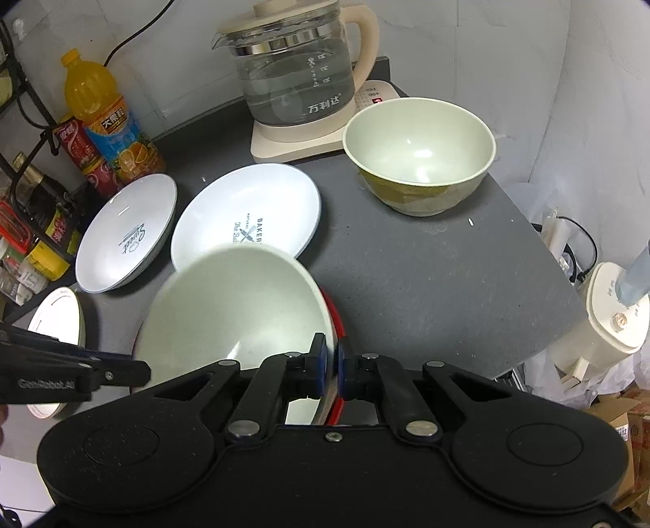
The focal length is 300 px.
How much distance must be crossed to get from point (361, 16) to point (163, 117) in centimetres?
35.3

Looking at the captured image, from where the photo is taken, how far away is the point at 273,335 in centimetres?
19.8

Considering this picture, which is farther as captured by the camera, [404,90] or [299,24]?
[404,90]

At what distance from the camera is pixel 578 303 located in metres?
0.217

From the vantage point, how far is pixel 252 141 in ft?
1.237

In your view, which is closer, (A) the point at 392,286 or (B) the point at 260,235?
(A) the point at 392,286

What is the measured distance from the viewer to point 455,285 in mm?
252

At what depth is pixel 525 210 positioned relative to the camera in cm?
70.9

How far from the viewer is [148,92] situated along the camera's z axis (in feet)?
1.171

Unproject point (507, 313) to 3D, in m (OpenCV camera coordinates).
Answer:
(0.152, 0.037, 0.230)

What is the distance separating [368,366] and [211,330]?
137 millimetres

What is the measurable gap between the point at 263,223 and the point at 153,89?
32.3 centimetres

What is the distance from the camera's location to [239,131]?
0.443m

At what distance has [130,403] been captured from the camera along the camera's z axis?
56mm

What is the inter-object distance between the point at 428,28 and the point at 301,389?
587 millimetres

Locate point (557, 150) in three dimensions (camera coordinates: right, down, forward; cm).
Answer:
(67.4, -36.1, 66.7)

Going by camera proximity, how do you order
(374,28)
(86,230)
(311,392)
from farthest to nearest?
(86,230)
(374,28)
(311,392)

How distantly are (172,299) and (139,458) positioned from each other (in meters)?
0.157

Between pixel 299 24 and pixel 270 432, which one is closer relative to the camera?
pixel 270 432

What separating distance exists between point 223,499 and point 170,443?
0.059 ft

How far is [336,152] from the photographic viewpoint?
366 mm

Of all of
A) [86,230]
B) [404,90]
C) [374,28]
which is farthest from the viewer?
[404,90]

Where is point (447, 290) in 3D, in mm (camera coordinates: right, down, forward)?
(101, 17, 251)
